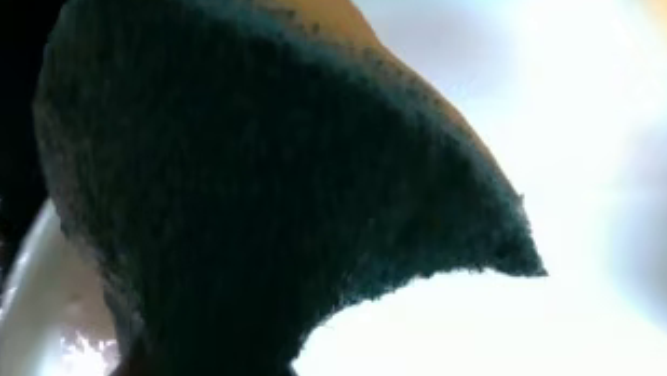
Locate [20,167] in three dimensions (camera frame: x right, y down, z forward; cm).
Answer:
(-6.1, -0.4, 12.9)

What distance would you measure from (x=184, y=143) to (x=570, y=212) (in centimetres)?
11.8

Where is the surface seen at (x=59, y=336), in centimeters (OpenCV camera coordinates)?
(-5.7, 3.1, 14.2)

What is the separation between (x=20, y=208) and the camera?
132 millimetres

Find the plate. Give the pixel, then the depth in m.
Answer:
[545, 361], 0.181 m

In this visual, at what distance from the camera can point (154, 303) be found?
0.077 metres

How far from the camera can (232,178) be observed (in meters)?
0.075

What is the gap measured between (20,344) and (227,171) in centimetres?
9.2

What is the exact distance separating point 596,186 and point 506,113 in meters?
0.029

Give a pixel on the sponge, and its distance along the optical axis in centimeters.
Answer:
(262, 167), 7.4 centimeters

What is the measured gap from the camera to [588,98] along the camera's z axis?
16.0 cm

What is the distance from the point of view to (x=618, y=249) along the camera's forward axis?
177 millimetres

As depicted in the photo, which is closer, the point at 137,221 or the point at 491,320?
the point at 137,221

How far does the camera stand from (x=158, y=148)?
0.075 m

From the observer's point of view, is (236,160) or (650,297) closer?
(236,160)

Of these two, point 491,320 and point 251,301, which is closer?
point 251,301

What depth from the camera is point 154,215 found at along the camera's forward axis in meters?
0.076

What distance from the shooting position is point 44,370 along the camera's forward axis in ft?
0.472
